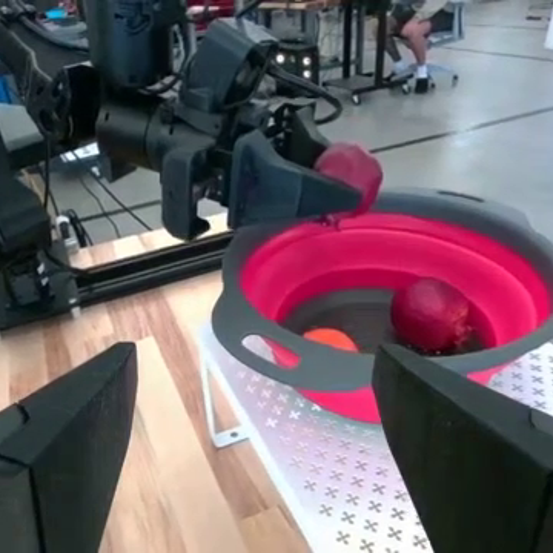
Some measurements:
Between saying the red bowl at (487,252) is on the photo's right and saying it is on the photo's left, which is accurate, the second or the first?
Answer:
The first.
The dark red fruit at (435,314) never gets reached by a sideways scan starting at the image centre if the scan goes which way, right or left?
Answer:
Left.
